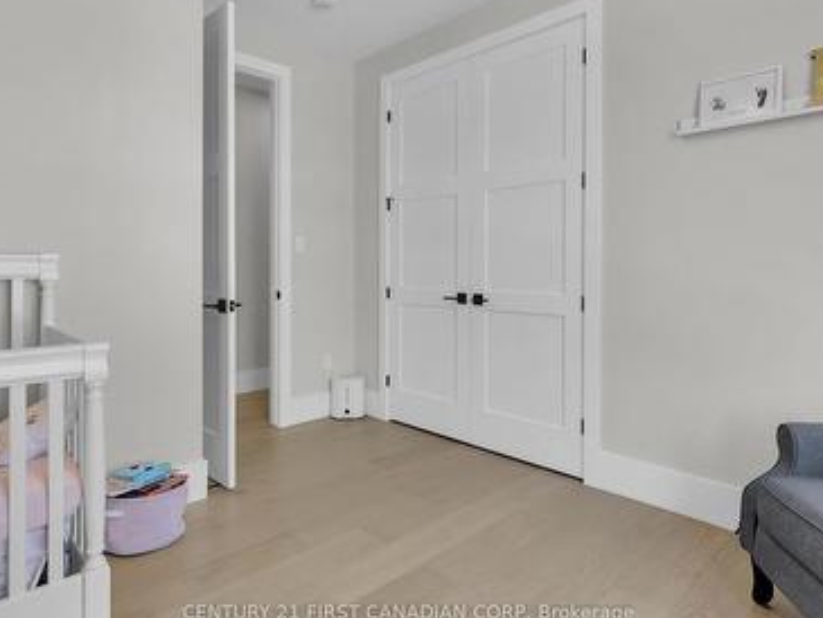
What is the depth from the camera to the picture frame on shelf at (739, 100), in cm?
205.5
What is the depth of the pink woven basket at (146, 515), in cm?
192.0
